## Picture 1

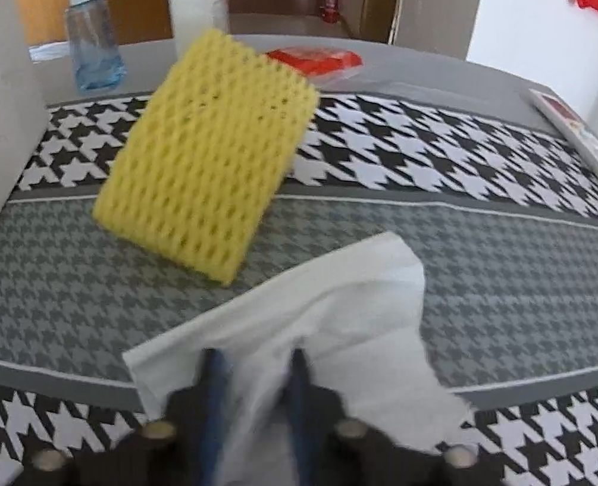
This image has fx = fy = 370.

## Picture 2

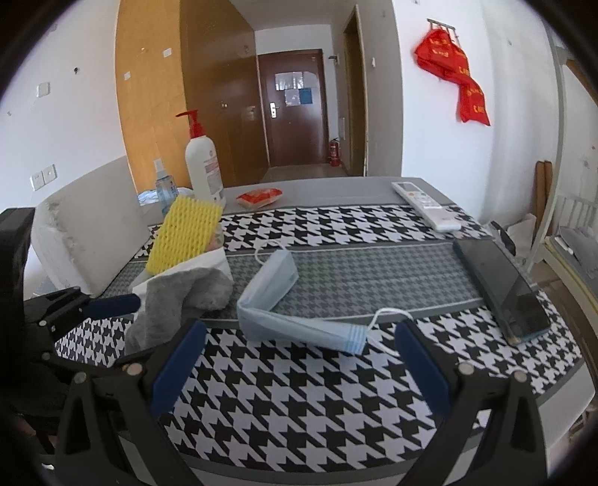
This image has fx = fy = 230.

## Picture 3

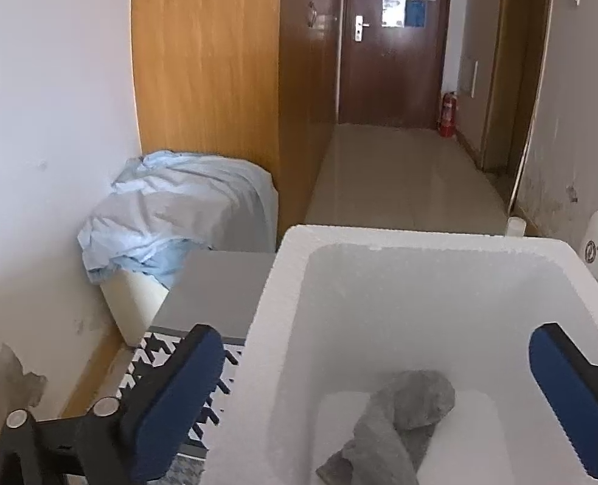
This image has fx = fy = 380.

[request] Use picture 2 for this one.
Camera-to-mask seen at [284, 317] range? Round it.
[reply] 0.14 meters.
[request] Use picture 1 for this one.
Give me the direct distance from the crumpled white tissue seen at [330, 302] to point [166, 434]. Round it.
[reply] 0.07 meters.
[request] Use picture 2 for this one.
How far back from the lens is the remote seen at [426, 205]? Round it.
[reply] 0.32 meters.
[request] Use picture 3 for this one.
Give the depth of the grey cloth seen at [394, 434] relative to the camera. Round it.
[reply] 0.21 meters.
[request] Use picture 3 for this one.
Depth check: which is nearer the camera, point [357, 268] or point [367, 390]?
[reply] Point [357, 268].
